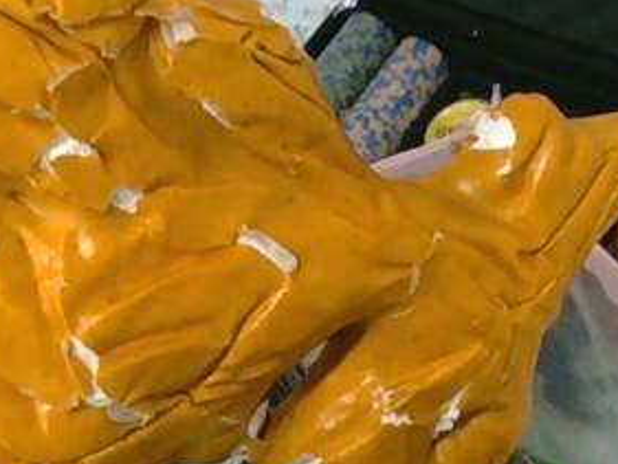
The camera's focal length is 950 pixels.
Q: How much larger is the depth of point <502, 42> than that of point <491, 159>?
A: 516 millimeters.
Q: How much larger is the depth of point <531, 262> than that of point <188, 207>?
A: 20 millimeters.
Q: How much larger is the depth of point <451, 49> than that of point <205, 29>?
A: 545 millimeters.
